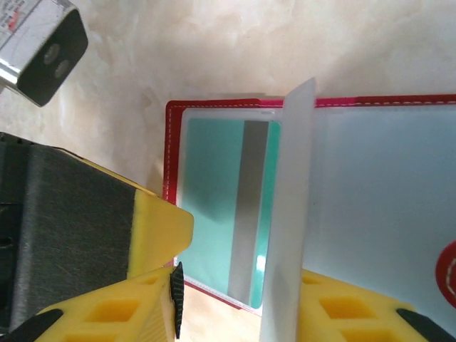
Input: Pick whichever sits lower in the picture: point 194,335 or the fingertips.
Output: point 194,335
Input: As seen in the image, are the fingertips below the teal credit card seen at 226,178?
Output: yes
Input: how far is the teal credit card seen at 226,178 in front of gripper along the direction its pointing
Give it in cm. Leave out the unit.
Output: 5
